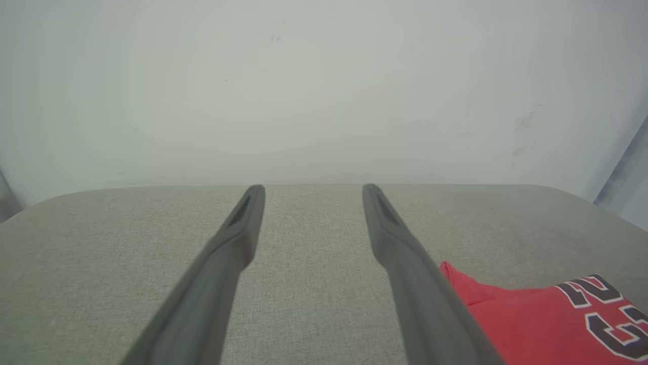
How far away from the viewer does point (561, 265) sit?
12.13 inches

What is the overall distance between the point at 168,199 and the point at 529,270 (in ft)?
1.686

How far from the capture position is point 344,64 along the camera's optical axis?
0.559m

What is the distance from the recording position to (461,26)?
1.849 ft

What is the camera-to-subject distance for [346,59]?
1.821ft

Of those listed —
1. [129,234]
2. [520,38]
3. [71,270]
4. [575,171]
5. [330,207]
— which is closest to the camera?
[71,270]

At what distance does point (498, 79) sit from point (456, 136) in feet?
0.578

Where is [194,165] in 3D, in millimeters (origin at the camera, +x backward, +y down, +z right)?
(-607, -21, -320)

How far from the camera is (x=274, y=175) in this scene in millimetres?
650

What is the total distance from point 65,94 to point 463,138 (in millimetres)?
971

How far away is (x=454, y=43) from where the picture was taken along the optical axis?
1.900 ft

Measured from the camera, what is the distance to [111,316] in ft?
0.675

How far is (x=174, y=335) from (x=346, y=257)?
256 millimetres

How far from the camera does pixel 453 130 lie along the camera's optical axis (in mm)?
681

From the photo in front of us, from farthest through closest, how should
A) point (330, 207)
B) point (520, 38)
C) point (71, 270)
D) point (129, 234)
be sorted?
point (520, 38) → point (330, 207) → point (129, 234) → point (71, 270)

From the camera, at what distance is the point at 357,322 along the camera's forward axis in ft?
0.731

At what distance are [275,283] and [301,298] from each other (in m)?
0.031

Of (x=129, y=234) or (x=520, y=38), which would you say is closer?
(x=129, y=234)

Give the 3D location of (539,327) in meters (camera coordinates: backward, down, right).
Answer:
(-0.198, 0.129, 0.182)

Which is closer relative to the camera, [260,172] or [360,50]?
[360,50]

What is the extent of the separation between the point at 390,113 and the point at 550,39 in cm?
46.3

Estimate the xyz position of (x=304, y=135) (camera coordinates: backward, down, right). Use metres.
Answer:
(-0.616, -0.096, -0.048)

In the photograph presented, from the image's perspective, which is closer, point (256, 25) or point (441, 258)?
point (441, 258)
